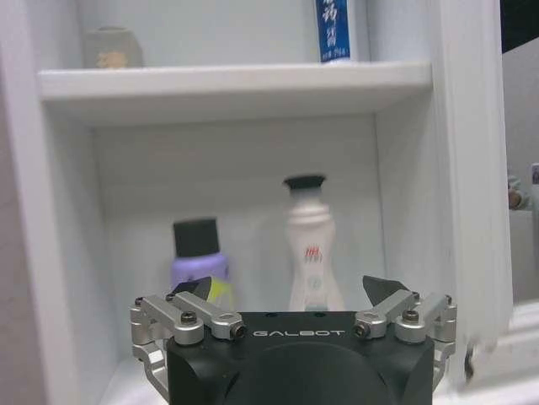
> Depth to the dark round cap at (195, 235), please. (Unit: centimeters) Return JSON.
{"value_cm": 25}
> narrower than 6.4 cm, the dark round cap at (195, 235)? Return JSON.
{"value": true}
